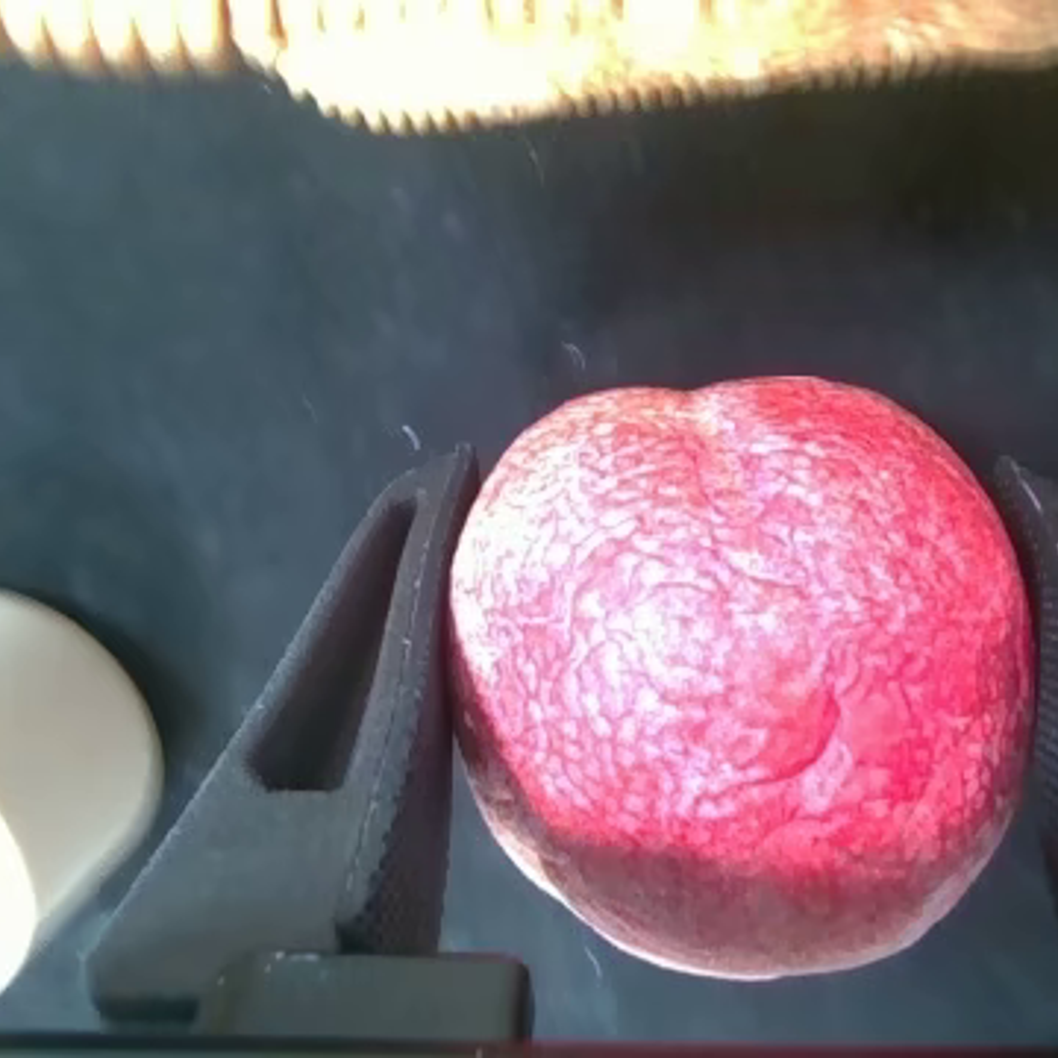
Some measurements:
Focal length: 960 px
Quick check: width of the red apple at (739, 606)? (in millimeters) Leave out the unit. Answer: 60
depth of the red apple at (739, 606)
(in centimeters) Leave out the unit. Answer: 8.8
